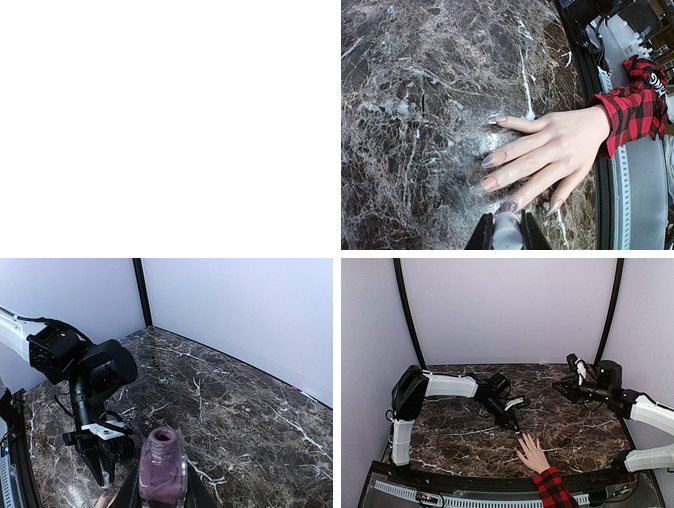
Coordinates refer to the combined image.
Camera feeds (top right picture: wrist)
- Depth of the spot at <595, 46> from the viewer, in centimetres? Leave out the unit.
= 35.9
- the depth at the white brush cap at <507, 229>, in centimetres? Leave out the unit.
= 7.1
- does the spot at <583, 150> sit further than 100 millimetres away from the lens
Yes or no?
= Yes.
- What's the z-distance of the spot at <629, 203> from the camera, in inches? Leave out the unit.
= 10.2
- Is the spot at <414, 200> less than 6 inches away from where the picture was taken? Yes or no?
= Yes.
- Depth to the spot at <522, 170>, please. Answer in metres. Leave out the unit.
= 0.141
